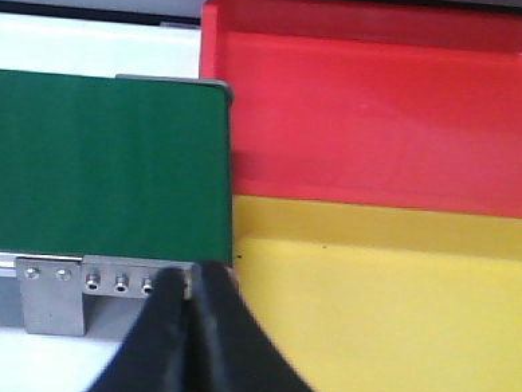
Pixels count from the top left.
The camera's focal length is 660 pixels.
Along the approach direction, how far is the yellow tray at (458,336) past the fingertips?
roughly 22.9 centimeters
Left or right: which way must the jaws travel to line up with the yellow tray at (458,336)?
right
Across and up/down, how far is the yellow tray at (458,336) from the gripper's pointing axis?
right: 15.4 centimeters / down: 17.7 centimeters
